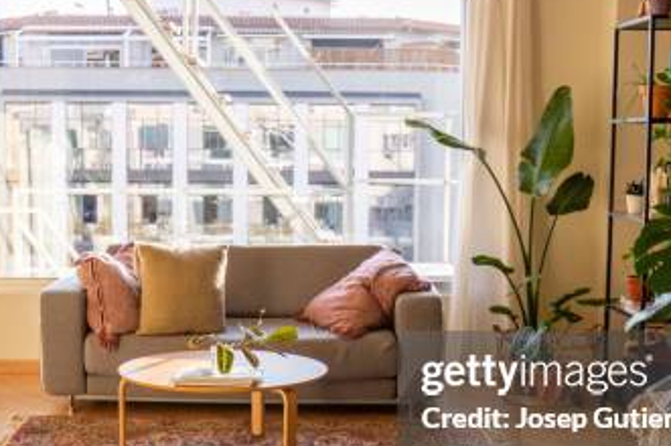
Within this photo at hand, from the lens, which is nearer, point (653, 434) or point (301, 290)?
point (653, 434)

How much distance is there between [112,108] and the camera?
6454 mm

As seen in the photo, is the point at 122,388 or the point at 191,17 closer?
the point at 122,388

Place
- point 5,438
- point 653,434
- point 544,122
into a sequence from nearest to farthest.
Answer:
point 653,434 < point 5,438 < point 544,122

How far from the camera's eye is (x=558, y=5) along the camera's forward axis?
624 cm

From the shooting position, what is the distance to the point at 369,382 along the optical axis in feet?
17.6

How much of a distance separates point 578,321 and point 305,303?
1.35m

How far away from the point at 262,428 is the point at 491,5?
8.25ft

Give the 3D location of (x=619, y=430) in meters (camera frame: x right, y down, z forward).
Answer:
(1.22, 0.90, 5.19)

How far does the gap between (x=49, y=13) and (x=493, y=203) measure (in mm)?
2558

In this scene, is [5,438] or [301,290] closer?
[5,438]

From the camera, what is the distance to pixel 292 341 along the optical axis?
4.89m

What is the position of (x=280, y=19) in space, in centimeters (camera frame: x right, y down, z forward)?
(-29, -109, 640)

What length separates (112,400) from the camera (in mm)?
5540

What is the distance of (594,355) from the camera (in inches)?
238

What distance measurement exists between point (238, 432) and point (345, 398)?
576 millimetres

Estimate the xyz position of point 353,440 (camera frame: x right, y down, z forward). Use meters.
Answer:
(0.08, 0.90, 4.93)

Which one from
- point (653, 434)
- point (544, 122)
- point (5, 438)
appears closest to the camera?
point (653, 434)

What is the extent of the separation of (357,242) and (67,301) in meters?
1.83

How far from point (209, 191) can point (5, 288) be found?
1218mm

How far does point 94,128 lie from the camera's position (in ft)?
21.2

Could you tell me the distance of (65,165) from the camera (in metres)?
6.45

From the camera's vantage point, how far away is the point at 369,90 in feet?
21.2
